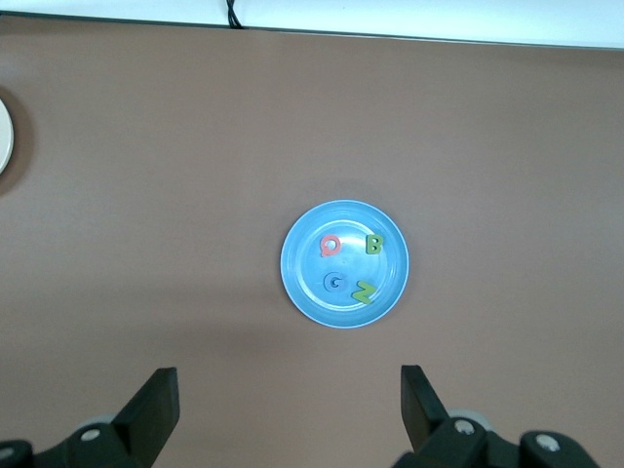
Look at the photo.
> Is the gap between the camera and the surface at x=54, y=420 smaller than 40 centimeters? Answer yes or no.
No.
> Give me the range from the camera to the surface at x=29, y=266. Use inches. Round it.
24 inches.
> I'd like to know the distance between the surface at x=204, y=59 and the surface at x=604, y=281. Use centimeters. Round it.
75 centimeters.
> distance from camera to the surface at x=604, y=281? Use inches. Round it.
24 inches.
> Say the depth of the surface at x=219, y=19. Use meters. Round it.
0.61 meters.
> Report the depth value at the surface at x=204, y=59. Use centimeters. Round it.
61 centimeters.
